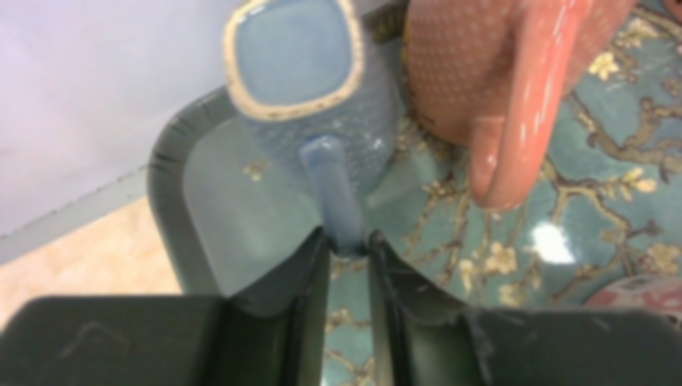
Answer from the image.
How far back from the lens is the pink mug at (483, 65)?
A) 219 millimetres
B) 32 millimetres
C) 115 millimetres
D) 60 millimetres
C) 115 millimetres
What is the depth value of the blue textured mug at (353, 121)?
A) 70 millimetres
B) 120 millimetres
B) 120 millimetres
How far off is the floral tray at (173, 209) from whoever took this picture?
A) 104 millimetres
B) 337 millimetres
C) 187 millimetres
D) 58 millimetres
C) 187 millimetres
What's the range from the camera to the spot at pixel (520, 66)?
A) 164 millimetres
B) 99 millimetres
B) 99 millimetres
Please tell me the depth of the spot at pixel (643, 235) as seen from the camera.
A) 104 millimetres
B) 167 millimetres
B) 167 millimetres
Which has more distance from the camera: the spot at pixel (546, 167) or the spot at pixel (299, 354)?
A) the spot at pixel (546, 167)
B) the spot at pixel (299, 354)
A) the spot at pixel (546, 167)
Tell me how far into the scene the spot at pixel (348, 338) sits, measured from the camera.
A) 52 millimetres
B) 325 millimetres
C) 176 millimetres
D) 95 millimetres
C) 176 millimetres
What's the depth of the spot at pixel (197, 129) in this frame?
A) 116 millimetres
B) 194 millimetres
B) 194 millimetres
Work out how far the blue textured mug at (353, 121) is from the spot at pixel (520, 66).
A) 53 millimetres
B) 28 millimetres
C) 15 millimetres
A) 53 millimetres
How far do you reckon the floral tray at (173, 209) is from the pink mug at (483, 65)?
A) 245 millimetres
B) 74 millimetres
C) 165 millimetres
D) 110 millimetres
C) 165 millimetres
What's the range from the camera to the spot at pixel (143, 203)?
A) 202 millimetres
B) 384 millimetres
A) 202 millimetres
